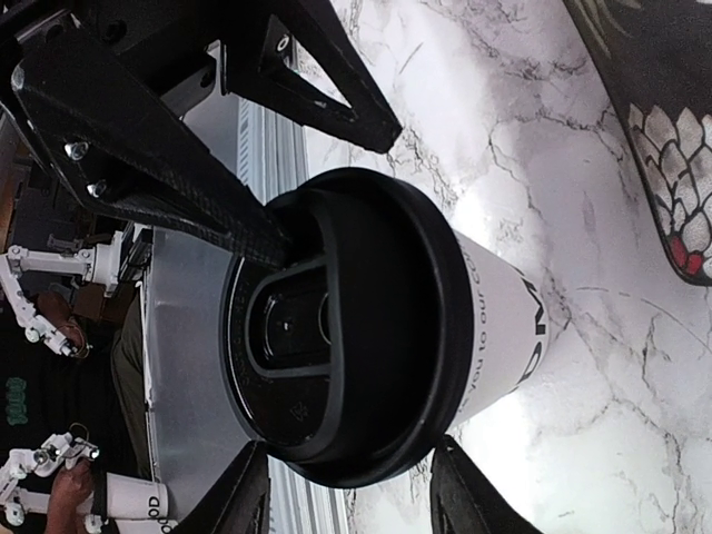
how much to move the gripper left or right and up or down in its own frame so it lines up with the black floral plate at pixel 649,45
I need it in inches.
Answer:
Right: 5.3 in / up: 5.0 in.
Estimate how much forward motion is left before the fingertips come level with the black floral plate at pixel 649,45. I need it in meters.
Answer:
0.085 m.
